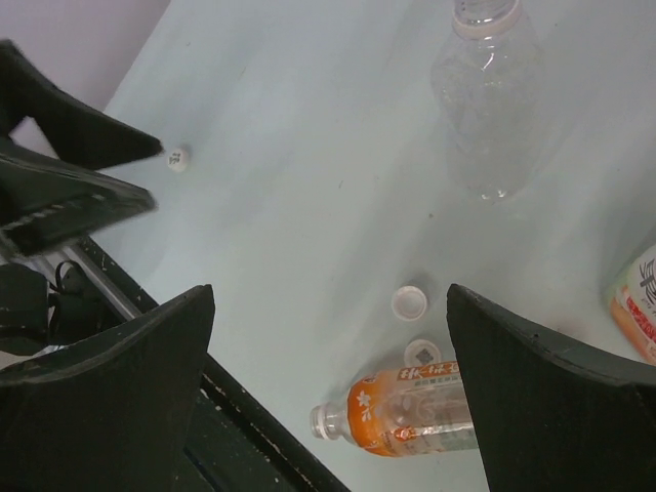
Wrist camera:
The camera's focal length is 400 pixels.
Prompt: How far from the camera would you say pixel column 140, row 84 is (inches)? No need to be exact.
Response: 25 inches

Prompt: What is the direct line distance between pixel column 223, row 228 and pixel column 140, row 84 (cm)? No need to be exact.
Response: 33 centimeters

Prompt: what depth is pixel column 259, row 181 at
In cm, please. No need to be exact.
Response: 48 centimeters

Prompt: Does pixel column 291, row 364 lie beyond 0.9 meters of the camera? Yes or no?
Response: No

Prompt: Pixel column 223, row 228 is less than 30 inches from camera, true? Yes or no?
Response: Yes

